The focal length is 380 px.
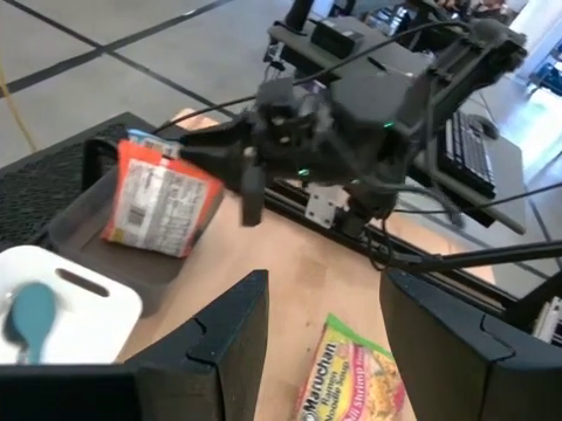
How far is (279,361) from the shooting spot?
0.469m

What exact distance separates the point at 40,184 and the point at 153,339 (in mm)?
604

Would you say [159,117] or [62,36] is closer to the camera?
[159,117]

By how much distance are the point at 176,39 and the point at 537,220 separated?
3.346 metres

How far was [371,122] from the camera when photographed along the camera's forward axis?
1.110ft

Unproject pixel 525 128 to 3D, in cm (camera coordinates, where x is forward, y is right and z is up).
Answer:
(436.5, 285.5, 96.6)

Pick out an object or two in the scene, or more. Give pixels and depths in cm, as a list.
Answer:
- dark grey bin (102, 222): 49.8 cm
- teal utensil (31, 315): 37.2 cm
- orange-and-white snack packet (157, 205): 44.8 cm

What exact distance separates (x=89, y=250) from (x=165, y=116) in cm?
190.8

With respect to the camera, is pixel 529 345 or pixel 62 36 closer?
pixel 529 345

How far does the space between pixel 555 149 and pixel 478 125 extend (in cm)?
395.2

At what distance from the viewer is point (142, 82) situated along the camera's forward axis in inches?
93.72

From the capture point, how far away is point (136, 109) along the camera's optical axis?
215.9 cm

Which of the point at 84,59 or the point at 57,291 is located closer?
the point at 57,291

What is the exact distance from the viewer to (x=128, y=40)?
2.683m

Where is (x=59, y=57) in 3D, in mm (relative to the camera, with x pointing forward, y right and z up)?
(2228, -1302, 896)

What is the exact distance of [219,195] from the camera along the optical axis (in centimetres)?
48.4

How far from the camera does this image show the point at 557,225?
10.528 ft

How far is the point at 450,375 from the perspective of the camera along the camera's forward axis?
6.8 cm
